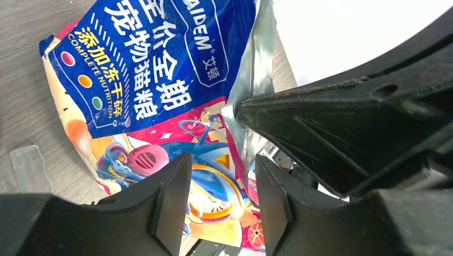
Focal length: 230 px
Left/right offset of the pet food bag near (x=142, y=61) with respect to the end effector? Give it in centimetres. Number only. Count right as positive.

-5.5

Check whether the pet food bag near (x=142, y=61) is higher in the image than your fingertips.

yes

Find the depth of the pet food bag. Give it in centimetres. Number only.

16.0

